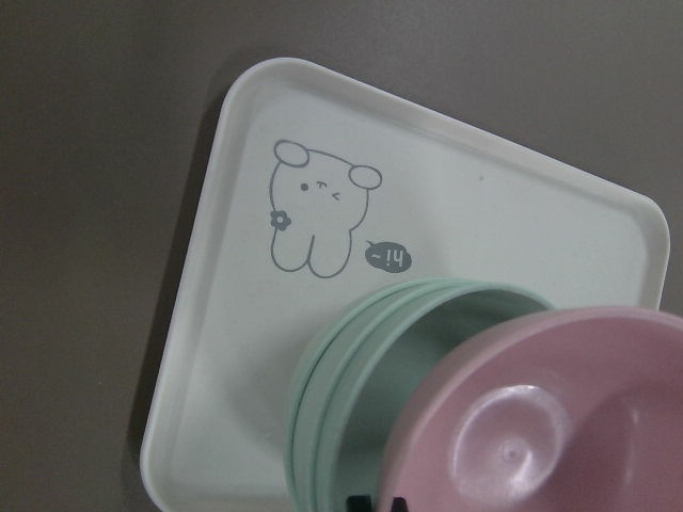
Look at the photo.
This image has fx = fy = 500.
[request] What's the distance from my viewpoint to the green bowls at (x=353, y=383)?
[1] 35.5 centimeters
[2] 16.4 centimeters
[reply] [2]
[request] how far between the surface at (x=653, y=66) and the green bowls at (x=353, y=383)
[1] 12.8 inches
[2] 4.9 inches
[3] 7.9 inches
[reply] [1]
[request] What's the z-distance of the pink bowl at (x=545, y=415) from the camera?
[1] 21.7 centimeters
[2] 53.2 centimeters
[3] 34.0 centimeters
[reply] [1]
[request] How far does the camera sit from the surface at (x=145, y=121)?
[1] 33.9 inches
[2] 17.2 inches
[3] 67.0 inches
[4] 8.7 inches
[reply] [4]
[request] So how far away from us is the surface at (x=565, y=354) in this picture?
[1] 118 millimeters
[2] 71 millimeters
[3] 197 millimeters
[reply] [3]
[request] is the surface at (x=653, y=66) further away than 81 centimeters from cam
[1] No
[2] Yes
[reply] [1]
